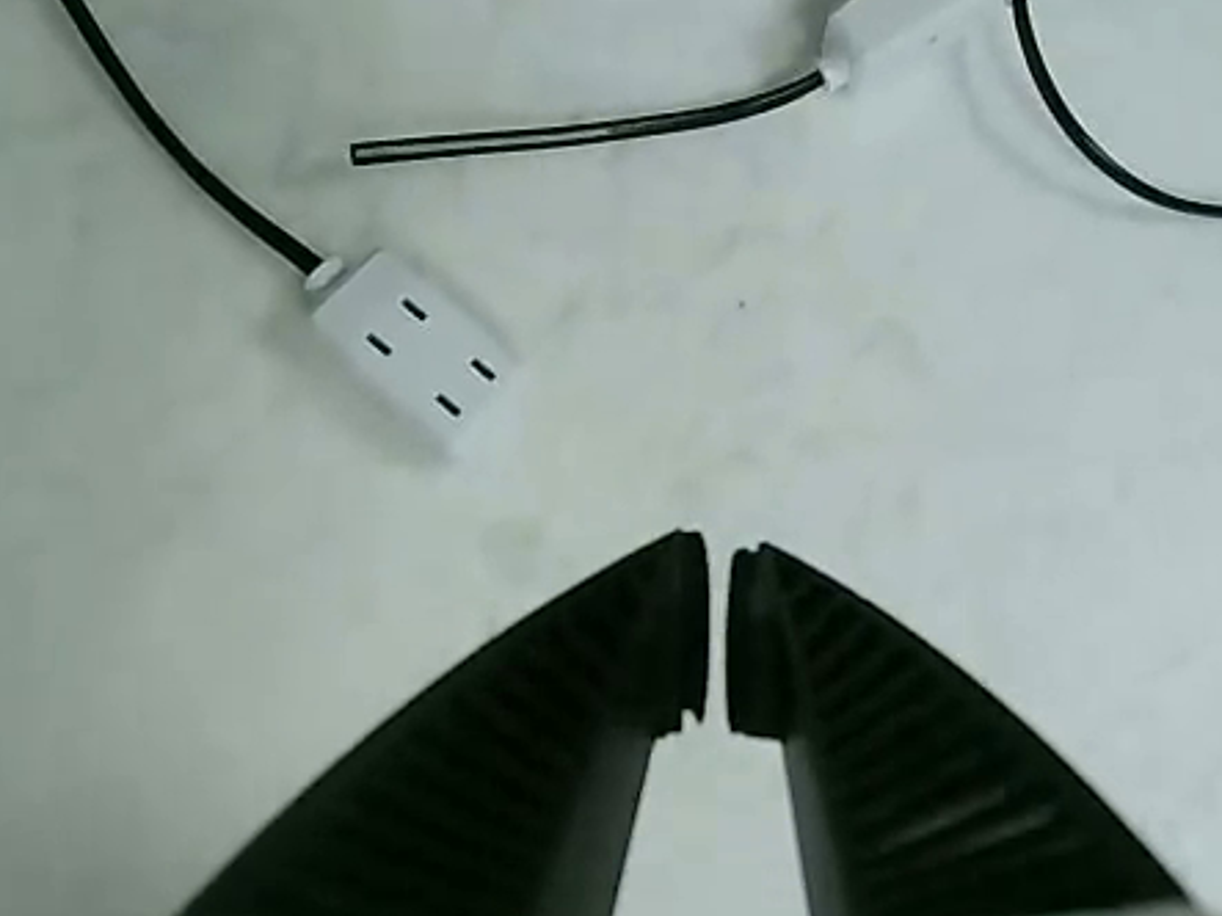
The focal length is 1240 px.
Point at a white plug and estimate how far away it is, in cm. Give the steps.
Pixel: (415, 346)
Edge pixels: (331, 282), (487, 405)
Apparent size = √((487 − 331)² + (405 − 282)²) = 199 px
Actual size ≈ 4.6 cm
Depth = focal length × actual size ÷ apparent size = 1240 × 4.6 ÷ 199 = 28.7 cm
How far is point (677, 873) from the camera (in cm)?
31.0
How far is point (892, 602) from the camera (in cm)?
34.0
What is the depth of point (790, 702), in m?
0.115
